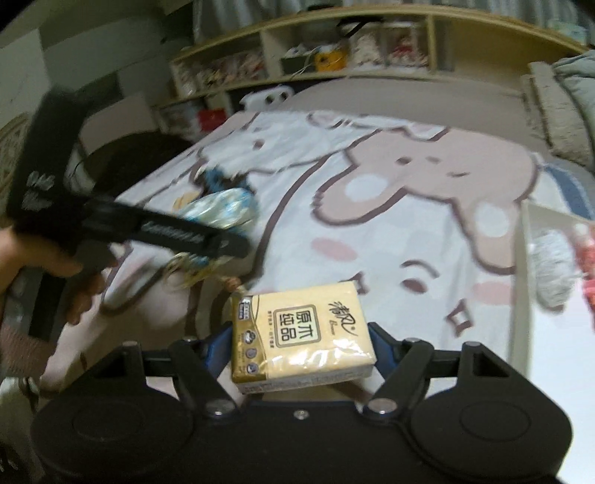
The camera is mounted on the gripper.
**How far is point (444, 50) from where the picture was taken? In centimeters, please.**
83.5

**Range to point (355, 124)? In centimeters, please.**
50.1

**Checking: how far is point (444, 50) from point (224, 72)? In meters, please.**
1.142

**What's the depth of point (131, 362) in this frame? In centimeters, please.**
6.7

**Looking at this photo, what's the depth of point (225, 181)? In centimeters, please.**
31.0

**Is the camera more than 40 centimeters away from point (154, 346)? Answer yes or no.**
no

